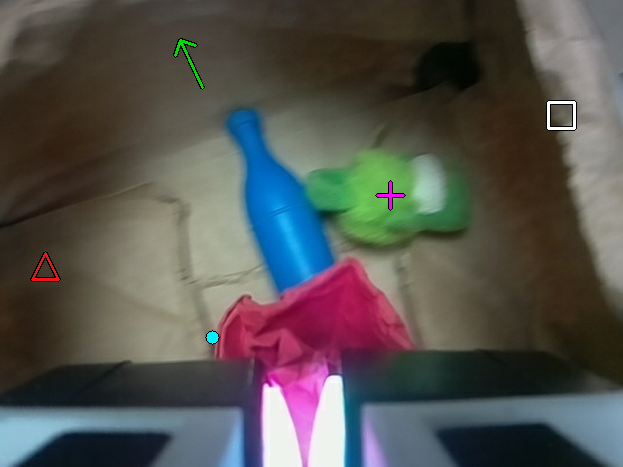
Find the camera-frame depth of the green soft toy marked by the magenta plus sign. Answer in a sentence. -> The green soft toy marked by the magenta plus sign sits about 167 mm away.
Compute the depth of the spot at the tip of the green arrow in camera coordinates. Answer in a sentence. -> The camera is 156 mm from the spot at the tip of the green arrow.
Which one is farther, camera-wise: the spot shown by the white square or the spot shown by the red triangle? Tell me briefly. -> The spot shown by the red triangle is deeper.
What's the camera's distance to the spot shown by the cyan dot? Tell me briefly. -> Estimated at 183 mm.
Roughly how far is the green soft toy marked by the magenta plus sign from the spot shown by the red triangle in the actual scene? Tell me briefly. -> 174 mm
